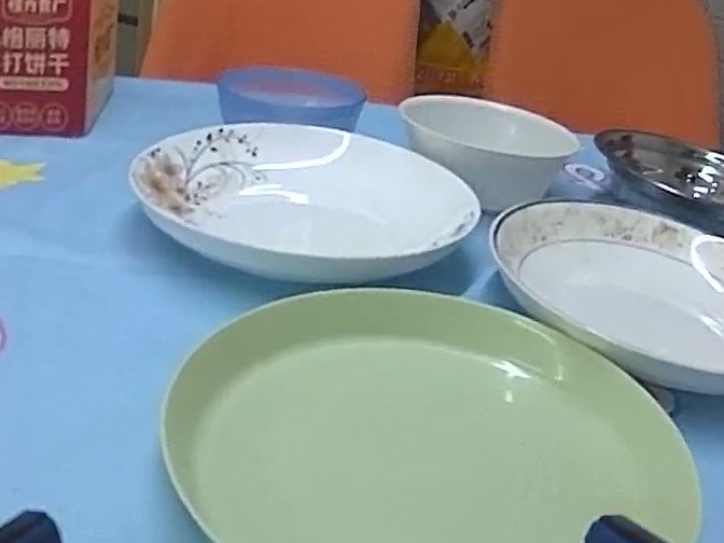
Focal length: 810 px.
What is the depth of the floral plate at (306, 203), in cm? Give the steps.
Actual size ≈ 17.6 cm
Edges: (131, 188), (478, 217)
Size in pixels = √((478 - 131)² + (217 - 188)²) = 348 px
Distance from the camera = focal length · actual size / size in pixels = 810 · 17.6 / 348 = 41.0 cm
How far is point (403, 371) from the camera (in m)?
0.317
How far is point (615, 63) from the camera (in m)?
1.056
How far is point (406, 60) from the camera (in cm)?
101.0
